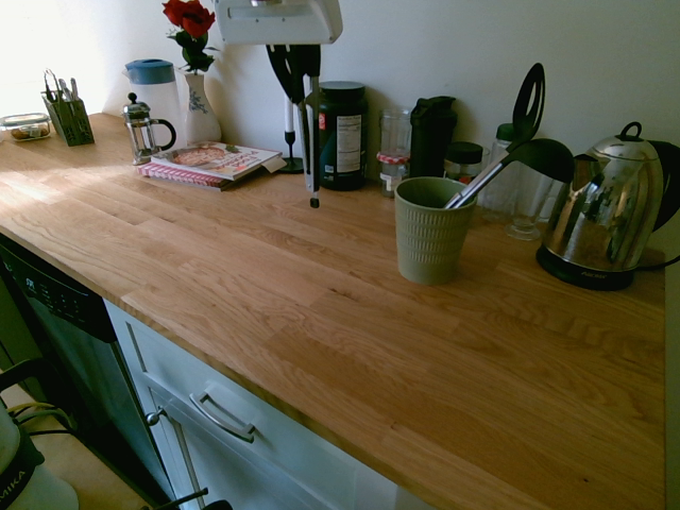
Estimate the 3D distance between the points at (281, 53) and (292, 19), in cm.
6.3
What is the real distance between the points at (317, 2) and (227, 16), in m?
0.16
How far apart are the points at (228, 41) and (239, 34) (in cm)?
2.7
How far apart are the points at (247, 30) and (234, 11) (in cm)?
3.1
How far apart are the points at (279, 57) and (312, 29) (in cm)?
8.4
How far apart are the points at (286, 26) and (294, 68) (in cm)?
6.6
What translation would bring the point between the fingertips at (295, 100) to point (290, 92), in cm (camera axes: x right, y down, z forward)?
-0.7, -0.6, -1.8
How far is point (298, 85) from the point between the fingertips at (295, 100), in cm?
3.0
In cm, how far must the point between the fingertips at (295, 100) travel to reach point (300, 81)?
3.4
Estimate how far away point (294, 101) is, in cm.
70.7
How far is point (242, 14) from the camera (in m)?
0.63
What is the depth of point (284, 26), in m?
0.61
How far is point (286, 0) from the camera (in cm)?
58.4
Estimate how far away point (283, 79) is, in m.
0.69
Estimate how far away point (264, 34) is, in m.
0.64
